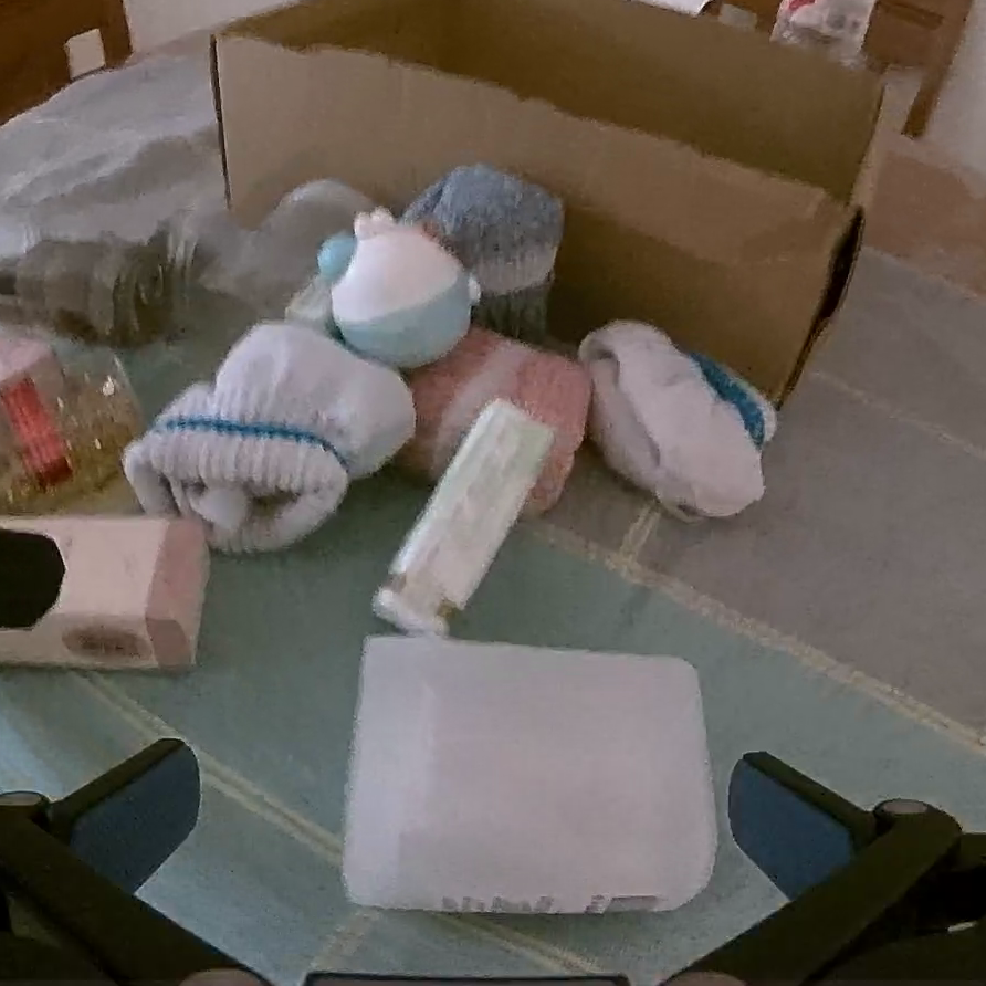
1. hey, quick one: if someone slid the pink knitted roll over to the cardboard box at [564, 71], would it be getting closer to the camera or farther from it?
farther
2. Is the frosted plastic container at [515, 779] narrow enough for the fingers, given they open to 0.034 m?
no
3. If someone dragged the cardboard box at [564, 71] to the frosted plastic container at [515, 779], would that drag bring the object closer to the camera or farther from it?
closer
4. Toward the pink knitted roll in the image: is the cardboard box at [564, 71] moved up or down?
down
